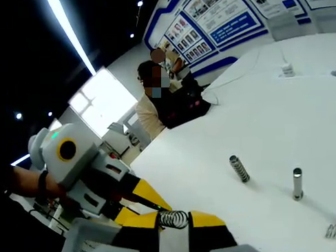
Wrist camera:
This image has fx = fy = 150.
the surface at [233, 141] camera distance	30.7 centimetres.
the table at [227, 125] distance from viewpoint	37.3 centimetres.
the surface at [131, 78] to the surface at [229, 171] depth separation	412.2 centimetres.
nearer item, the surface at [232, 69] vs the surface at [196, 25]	The surface at [232, 69].
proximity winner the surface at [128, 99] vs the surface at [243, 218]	The surface at [243, 218].
